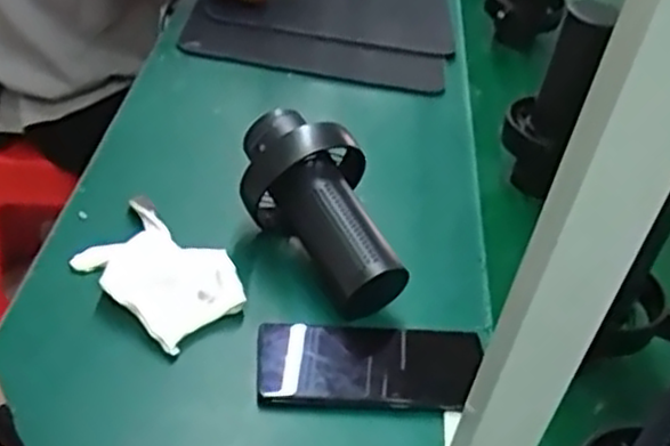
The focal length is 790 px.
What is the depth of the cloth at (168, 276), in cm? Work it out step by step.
Edges: (129, 202), (244, 305)
Physical size ≈ 11.6 cm
Size in the image = √((244 - 129)² + (305 - 202)²) = 154 px
Distance = focal length × physical size / size in the image = 790 × 11.6 / 154 = 59.5 cm
